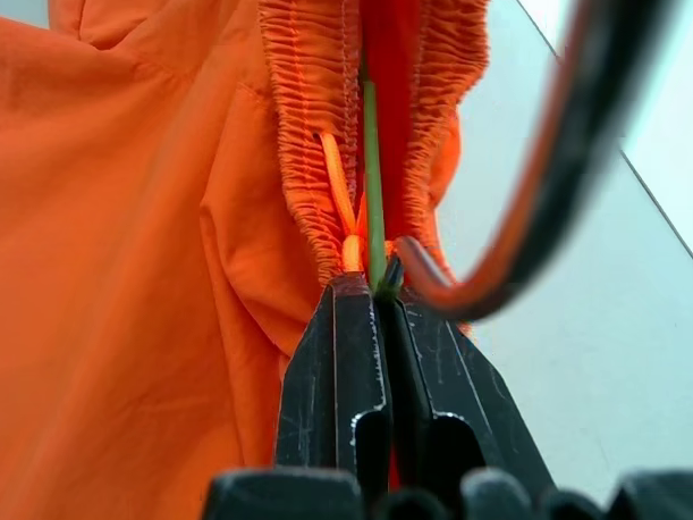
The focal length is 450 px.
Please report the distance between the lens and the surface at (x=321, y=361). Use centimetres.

6.6 cm, roughly.

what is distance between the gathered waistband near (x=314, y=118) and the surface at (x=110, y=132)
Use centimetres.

Around 9.6 cm, point to point.

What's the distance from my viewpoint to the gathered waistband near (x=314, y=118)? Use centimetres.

Its depth is about 10.8 cm.

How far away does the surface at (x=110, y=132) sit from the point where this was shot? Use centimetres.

I'd say 16.1 cm.

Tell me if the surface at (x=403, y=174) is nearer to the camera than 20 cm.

Yes

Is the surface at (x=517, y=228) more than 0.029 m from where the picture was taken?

Yes

